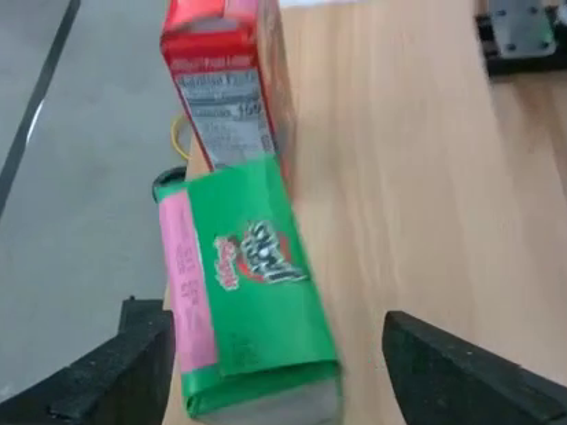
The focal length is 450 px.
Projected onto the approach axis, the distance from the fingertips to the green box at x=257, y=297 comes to 1 cm.
